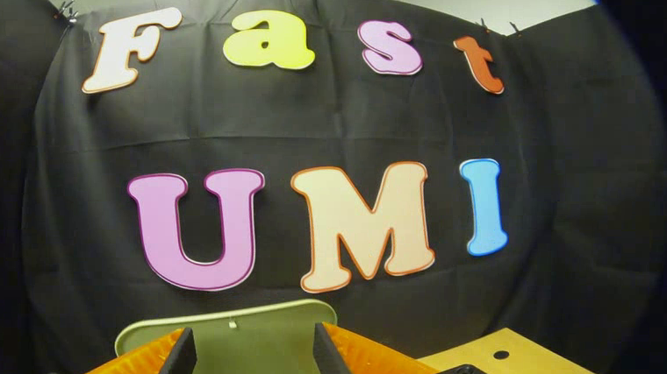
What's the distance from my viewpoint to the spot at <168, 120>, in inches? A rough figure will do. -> The spot at <168, 120> sits about 19 inches away.
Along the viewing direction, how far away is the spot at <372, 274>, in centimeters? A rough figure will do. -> About 59 centimeters from the camera.
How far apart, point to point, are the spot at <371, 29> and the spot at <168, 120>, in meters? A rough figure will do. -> Around 0.58 meters.
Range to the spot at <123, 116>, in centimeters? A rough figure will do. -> About 45 centimeters.
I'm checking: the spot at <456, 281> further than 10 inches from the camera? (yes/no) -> Yes.
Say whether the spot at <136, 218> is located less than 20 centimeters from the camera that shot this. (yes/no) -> No.
